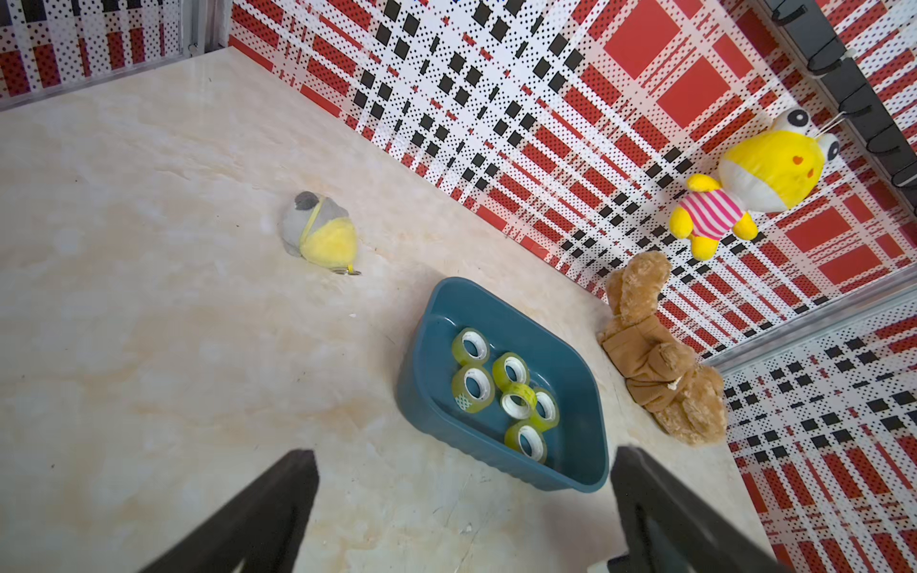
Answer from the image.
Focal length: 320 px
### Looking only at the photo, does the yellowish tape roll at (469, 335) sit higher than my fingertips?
Yes.

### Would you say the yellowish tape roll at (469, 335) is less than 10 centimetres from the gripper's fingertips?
No.

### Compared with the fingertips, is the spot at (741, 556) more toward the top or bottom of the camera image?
Bottom.

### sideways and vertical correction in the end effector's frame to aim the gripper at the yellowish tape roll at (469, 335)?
Right 0.9 centimetres, down 15.2 centimetres.

